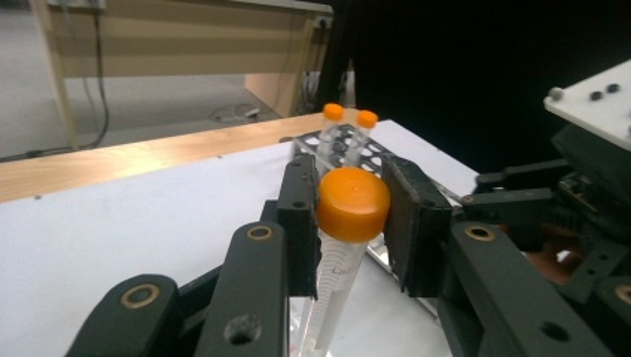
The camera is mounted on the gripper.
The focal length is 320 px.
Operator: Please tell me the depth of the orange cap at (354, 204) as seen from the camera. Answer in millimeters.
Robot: 92 mm
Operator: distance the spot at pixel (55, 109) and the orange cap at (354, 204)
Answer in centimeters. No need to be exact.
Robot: 215 cm
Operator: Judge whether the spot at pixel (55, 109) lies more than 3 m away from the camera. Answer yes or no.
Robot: no
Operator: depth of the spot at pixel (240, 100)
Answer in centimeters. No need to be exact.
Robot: 224 cm
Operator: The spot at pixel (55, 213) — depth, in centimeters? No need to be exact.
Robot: 31 cm
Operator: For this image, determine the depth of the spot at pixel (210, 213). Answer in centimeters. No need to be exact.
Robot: 36 cm
